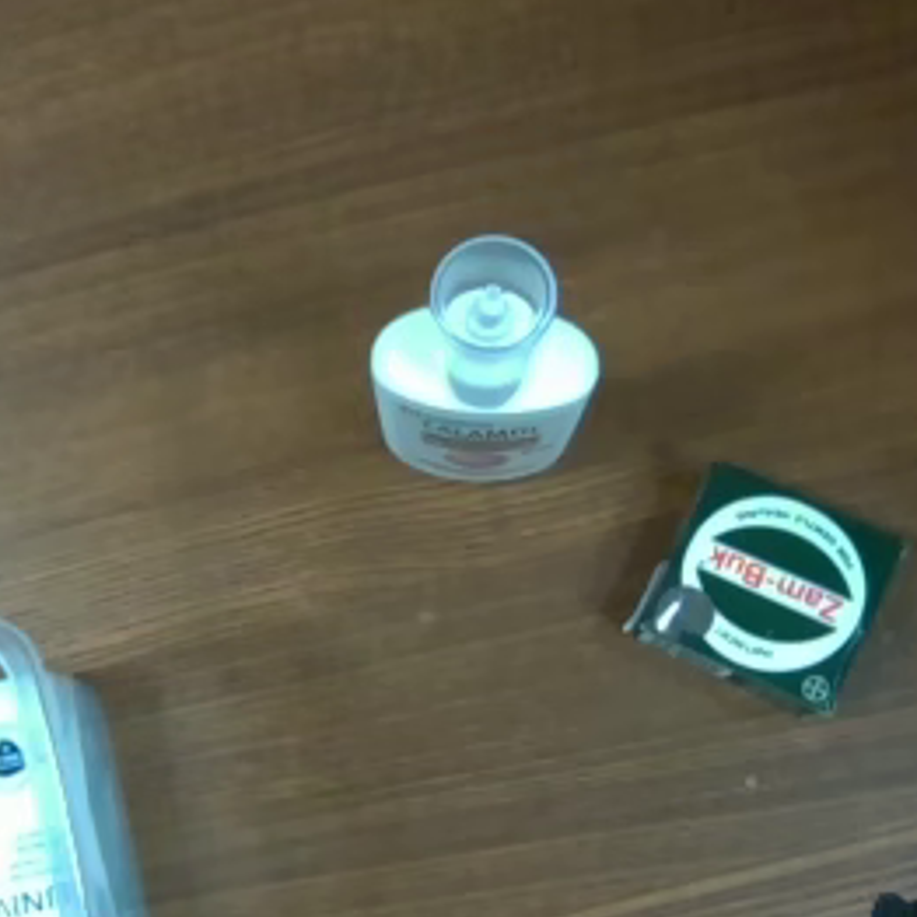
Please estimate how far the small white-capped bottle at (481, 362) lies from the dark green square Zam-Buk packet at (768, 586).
136 mm

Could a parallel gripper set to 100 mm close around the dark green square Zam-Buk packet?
Yes

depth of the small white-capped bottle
288 mm

